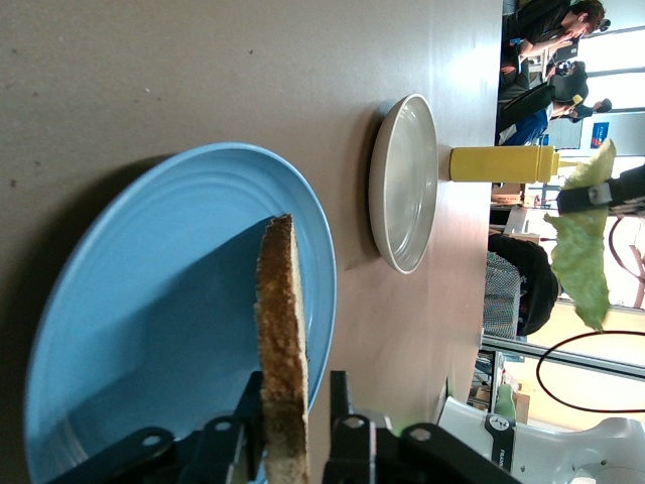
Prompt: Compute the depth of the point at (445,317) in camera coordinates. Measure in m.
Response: 0.854 m.

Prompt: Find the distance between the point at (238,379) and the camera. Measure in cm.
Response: 23.7 cm.

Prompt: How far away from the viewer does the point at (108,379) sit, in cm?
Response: 16.1 cm.

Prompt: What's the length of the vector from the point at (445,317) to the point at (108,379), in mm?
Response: 784 mm.

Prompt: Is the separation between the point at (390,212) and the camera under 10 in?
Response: Nope.

